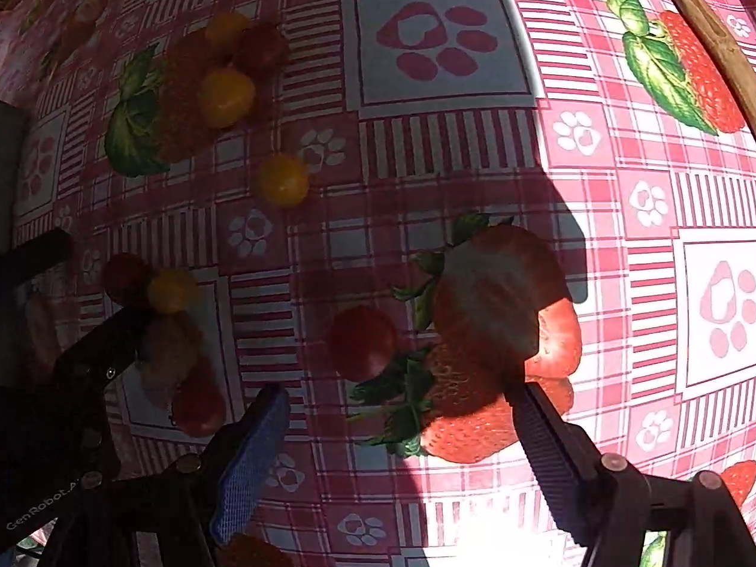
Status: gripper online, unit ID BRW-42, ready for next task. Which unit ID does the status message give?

BRW-42

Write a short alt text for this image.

Gripper above small tomatoes on a strawberry-print tablecloth.

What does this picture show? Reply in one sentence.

A black gripper is held over a patterned tablecloth with small red and yellow tomatoes scattered on it.

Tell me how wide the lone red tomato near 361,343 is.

2.3 cm

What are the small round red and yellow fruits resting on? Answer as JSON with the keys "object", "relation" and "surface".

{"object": "small tomatoes", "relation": "on", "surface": "patterned tablecloth"}

